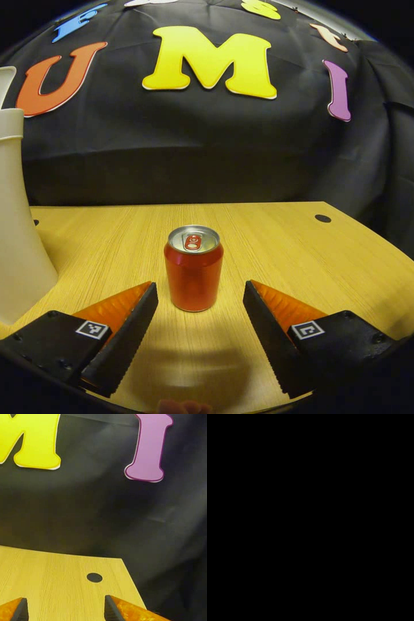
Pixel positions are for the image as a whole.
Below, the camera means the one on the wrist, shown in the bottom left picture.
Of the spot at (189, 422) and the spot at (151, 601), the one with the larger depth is the spot at (151, 601).
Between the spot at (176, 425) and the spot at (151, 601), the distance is 38.1in.
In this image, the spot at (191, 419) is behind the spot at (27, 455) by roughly 3.3in.
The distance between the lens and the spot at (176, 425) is 22.2in.
